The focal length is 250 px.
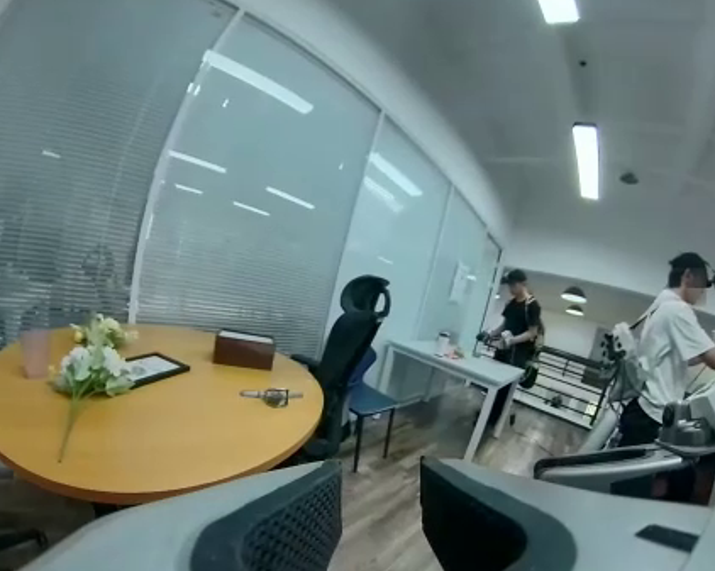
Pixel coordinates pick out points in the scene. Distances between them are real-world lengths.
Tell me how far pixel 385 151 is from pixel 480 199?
1.634 meters

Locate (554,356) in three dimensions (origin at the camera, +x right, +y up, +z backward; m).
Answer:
(3.071, -1.007, -3.226)

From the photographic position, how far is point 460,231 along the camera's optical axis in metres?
2.690

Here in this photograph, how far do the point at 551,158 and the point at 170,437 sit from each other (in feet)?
11.561

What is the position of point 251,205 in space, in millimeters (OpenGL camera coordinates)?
(-532, 412, -1261)

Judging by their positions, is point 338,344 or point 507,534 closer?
point 507,534

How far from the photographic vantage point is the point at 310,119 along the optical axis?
1.391 m

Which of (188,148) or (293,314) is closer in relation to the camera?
(188,148)

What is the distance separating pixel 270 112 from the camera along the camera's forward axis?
123.3cm

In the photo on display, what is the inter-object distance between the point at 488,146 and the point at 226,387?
3.431m

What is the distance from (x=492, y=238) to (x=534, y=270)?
34.56 inches

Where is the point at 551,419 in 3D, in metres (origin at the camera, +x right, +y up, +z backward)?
(2.728, -1.785, -2.688)

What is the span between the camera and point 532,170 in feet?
9.618

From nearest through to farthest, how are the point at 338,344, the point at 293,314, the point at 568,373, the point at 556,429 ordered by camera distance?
1. the point at 338,344
2. the point at 293,314
3. the point at 556,429
4. the point at 568,373

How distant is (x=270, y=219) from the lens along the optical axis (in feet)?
4.393

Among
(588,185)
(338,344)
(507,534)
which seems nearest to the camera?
(507,534)

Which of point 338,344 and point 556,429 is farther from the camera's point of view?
point 556,429

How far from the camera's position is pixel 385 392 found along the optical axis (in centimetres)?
211.4

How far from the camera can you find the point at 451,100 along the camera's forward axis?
7.332 feet

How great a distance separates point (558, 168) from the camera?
263.8cm

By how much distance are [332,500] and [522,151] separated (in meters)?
3.477

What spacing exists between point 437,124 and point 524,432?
327.1cm

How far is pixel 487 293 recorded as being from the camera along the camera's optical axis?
11.703ft
